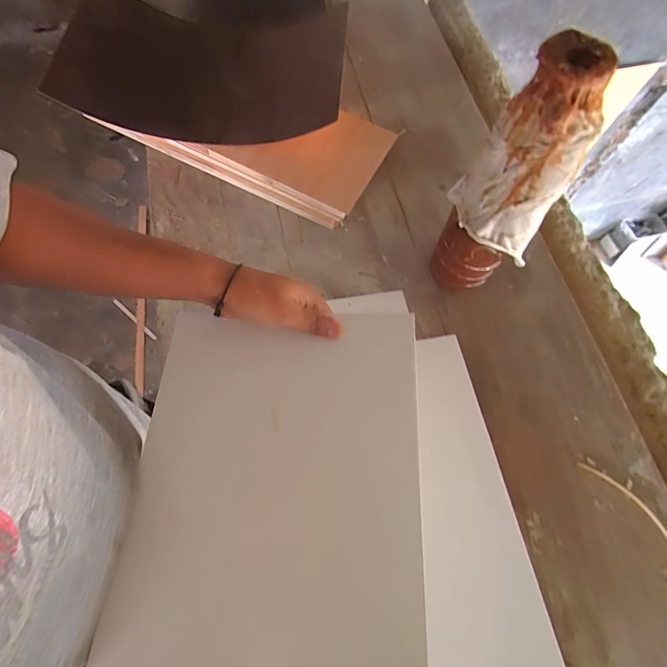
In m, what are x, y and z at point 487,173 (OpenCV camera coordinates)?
(0.143, -0.149, 0.343)

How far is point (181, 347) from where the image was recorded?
367 millimetres

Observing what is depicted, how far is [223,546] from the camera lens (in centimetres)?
33.8

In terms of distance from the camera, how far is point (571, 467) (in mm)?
467

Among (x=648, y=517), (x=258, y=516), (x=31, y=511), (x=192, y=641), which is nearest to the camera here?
(x=31, y=511)

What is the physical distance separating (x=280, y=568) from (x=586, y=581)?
0.356 meters

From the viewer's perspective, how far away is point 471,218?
39.4 cm

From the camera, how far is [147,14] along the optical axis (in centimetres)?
59.7

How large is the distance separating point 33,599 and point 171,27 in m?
0.777

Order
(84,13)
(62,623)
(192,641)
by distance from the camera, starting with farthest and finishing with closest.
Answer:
(84,13), (192,641), (62,623)

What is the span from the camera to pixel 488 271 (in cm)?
48.8

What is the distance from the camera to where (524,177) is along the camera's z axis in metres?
0.322

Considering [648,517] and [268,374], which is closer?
[268,374]

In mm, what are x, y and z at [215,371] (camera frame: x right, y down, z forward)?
(-121, 39, 377)

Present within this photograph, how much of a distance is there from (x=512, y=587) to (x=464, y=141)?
654 mm

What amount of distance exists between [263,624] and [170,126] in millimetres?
610

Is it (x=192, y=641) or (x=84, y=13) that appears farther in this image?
(x=84, y=13)

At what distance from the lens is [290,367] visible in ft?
1.252

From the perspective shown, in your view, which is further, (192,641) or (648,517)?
(648,517)

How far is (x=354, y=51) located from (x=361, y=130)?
320 mm

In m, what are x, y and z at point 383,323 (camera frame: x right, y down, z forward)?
(0.048, -0.009, 0.353)

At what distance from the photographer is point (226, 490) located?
14.13 inches
